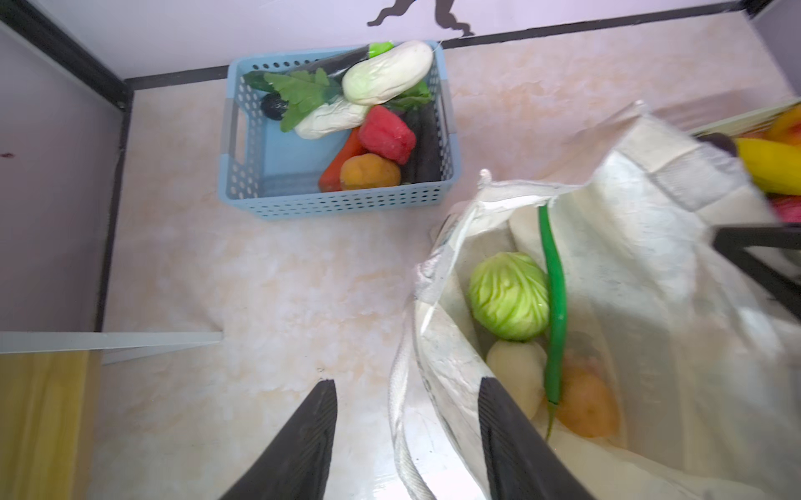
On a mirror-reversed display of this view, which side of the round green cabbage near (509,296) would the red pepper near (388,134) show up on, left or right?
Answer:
Right
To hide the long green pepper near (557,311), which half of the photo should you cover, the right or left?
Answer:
Right
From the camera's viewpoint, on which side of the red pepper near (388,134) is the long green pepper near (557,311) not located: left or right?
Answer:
Left
